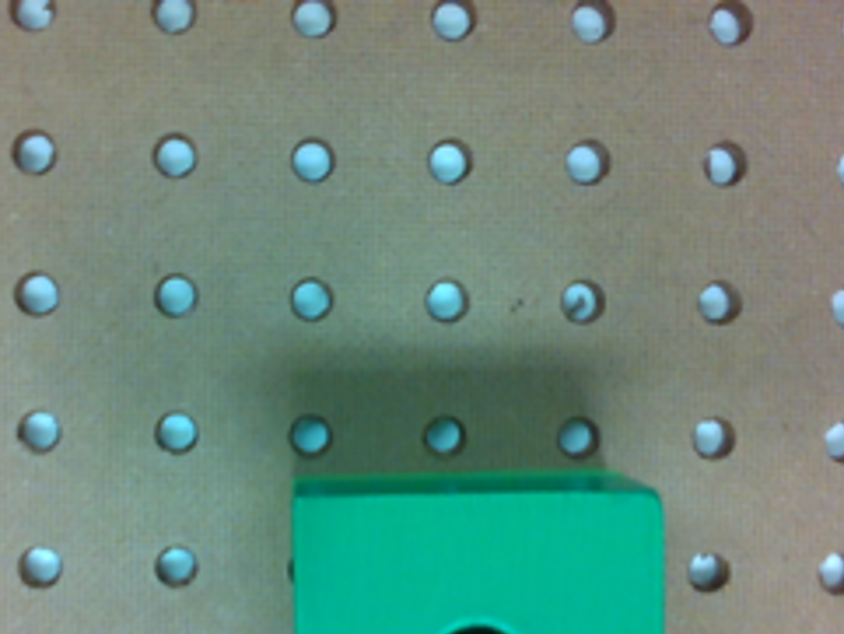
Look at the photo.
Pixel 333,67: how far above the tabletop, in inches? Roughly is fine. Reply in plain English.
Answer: Its height is 0 inches.
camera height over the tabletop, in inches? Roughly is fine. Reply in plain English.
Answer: The camera is at 8 inches.
